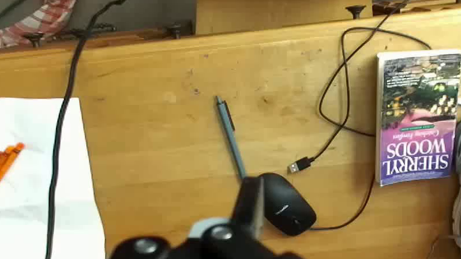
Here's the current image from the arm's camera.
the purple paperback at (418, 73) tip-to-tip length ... 17.0 centimetres
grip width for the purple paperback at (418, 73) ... 10.4 centimetres
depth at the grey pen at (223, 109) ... 55.3 centimetres
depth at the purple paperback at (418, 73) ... 51.4 centimetres
